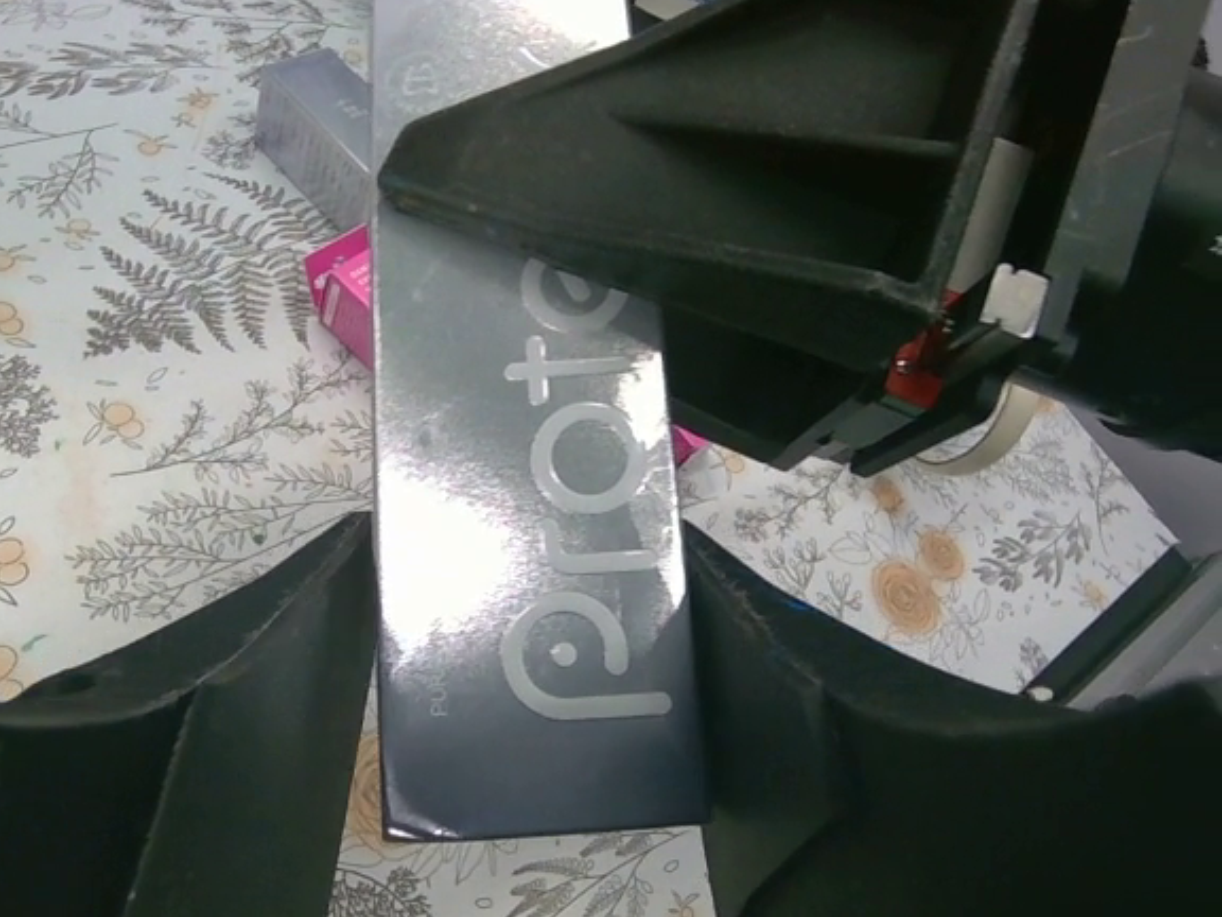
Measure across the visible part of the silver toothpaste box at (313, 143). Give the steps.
True size ≈ 6.7 cm
Edges: (313, 52), (313, 204)
Apparent size = 204 - 52 = 152 px
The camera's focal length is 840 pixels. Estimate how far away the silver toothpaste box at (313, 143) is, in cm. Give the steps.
Depth = focal length × true size / apparent size = 840 × 6.7 / 152 = 37.0 cm
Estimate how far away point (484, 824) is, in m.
0.104
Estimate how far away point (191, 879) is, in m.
0.070
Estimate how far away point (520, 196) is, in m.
0.119
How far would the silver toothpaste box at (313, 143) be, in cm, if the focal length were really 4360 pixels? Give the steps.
Depth = focal length × true size / apparent size = 4360 × 6.7 / 152 = 192.2 cm
